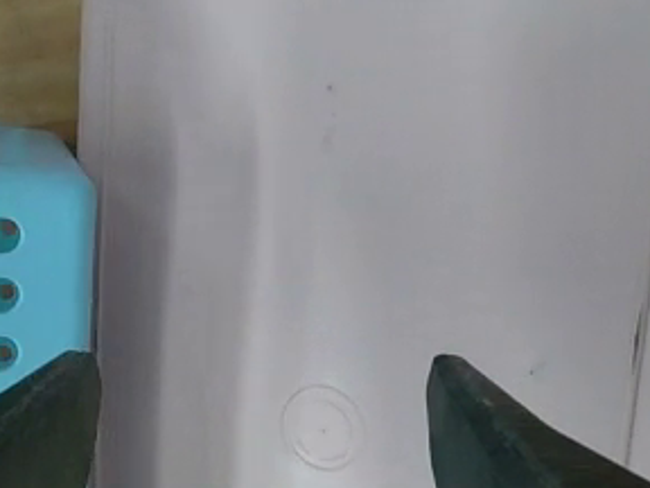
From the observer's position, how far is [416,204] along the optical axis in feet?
0.772

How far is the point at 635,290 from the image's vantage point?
0.702 ft

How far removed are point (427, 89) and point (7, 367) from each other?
0.128 meters

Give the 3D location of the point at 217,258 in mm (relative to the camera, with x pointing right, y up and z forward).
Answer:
(-32, -4, 263)

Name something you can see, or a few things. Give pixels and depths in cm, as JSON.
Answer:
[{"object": "upturned pink plastic basket", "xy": [373, 290], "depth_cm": 24.3}]

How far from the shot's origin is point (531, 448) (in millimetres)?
100

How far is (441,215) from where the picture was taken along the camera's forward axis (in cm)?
23.3

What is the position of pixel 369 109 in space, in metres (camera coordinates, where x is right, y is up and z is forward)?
(0.012, 0.036, 0.239)

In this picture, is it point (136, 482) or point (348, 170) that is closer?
point (348, 170)

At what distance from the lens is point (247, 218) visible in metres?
0.258

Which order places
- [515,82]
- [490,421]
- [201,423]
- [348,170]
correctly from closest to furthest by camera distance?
1. [490,421]
2. [515,82]
3. [348,170]
4. [201,423]

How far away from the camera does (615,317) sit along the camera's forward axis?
216 mm

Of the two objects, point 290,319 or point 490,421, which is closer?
point 490,421

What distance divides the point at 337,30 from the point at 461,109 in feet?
0.136

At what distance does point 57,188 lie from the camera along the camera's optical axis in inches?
8.15

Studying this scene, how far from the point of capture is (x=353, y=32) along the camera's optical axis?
239mm

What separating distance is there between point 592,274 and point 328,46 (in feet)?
0.304

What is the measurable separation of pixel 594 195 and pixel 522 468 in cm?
13.5
